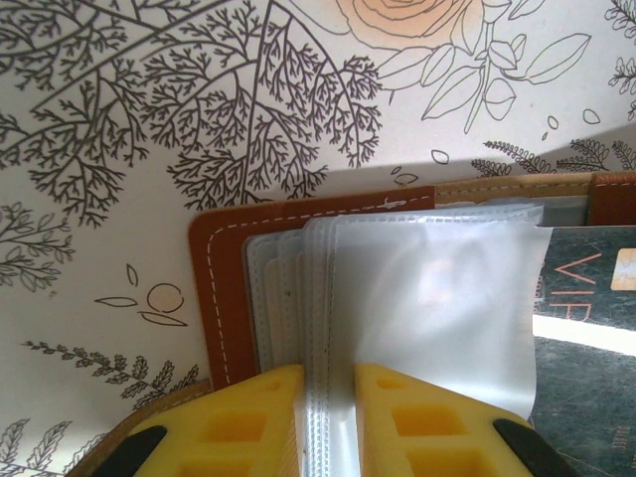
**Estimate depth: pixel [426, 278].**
About 9.0 cm from the camera.

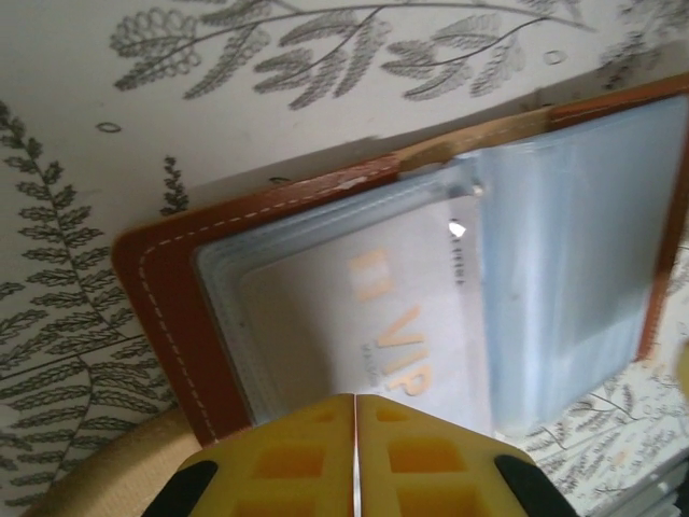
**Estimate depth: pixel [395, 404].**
About 8.4 cm from the camera.

